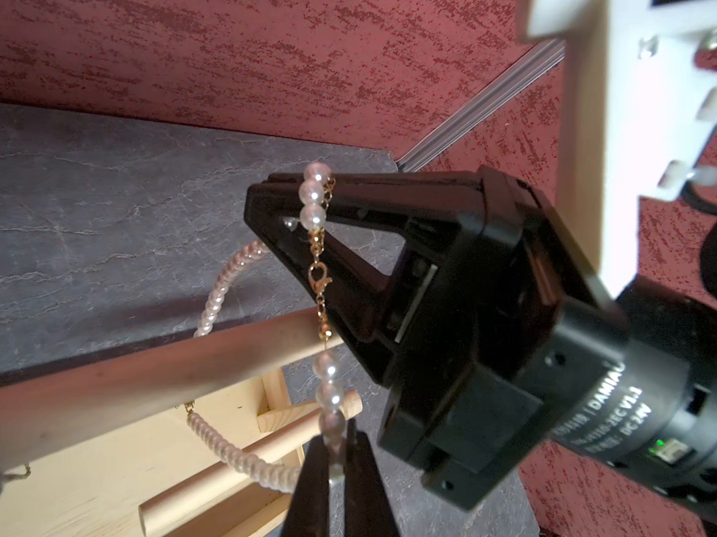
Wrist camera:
Could you estimate how far the surface at column 0, row 241 is from the camera, in inches? Leave out the unit.
=> 10.1
I'm checking: the surface at column 156, row 411 further than 7.6 inches from the camera? Reply YES or NO.
=> NO
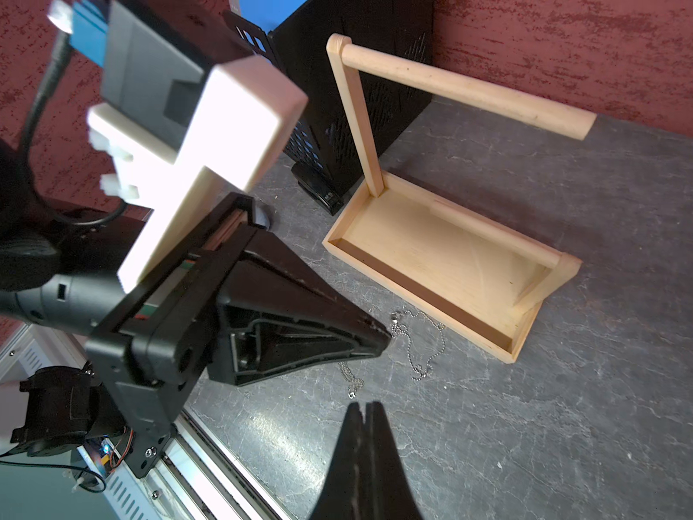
Could you estimate how far the surface at column 177, row 483 is from the camera, in inches? Leave out the unit.
=> 16.7
I'm checking: the surface at column 157, row 131 further than 2 inches from the camera? Reply YES or NO.
=> YES
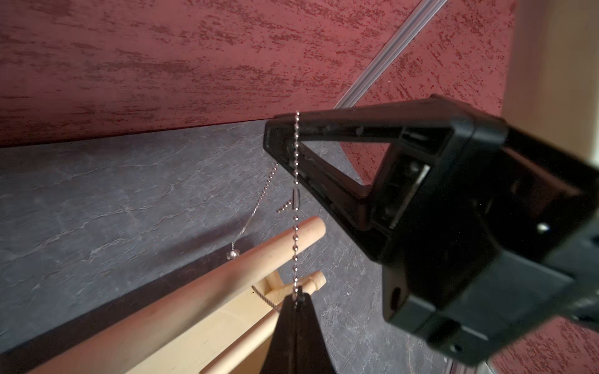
Could you estimate how far the surface at column 82, row 45 is from the camera, in inches? Leave out the unit.
=> 9.4
I'm checking: the surface at column 85, row 343 further than 2 inches from the camera? Reply YES or NO.
=> YES
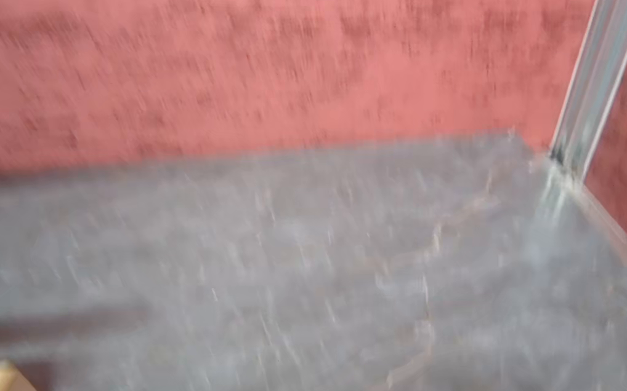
Could you estimate how far the surface at column 255, row 238 is from the camera, in inches? Leave out the unit.
=> 14.3
I'm checking: the surface at column 74, row 73 further than 7 inches from the camera? Reply YES or NO.
=> YES
